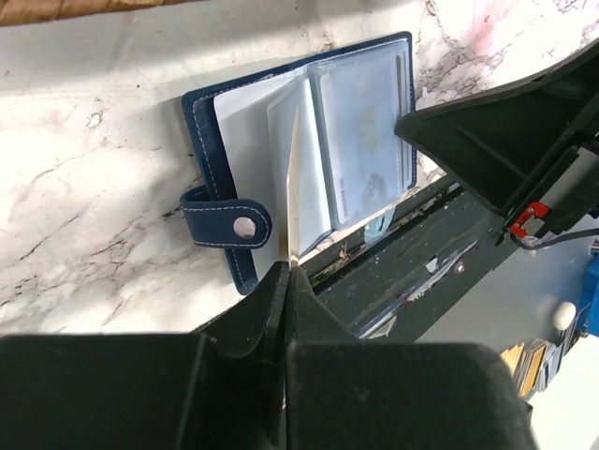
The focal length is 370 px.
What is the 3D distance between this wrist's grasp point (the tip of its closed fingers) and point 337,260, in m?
0.13

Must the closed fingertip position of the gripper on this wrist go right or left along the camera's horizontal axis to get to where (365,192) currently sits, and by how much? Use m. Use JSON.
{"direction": "right", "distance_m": 0.046}

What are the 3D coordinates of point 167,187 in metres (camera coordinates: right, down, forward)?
(-0.061, -0.019, 0.164)

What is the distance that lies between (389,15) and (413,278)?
0.21 meters

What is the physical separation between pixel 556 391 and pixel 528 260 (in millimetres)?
516

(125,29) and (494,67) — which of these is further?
(494,67)

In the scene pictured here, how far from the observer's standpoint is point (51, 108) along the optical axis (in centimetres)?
13.0

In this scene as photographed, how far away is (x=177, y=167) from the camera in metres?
0.17

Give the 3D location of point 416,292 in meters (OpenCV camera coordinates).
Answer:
(0.102, 0.055, 0.325)

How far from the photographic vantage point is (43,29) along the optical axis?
122 mm

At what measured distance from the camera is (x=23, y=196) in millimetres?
133

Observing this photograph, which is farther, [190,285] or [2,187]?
[190,285]

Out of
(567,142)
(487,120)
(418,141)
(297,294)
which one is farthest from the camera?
(418,141)

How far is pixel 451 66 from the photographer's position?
0.860 ft

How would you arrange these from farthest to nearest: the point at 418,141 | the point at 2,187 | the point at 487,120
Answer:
the point at 418,141
the point at 487,120
the point at 2,187

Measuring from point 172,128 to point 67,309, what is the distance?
89 mm

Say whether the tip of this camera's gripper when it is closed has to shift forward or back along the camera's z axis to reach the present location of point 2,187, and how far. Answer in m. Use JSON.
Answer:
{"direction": "back", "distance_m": 0.021}

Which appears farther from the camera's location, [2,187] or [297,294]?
[2,187]

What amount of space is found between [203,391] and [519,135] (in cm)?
18.6

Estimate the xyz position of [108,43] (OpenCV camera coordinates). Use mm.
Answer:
(-72, -69, 135)

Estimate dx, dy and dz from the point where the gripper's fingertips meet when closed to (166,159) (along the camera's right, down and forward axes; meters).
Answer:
(-0.053, -0.049, 0.011)

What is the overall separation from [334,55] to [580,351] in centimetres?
94.8

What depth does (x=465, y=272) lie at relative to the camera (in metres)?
0.37

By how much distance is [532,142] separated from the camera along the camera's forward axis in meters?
0.17

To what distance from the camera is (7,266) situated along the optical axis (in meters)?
0.14

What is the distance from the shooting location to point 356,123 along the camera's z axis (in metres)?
0.20
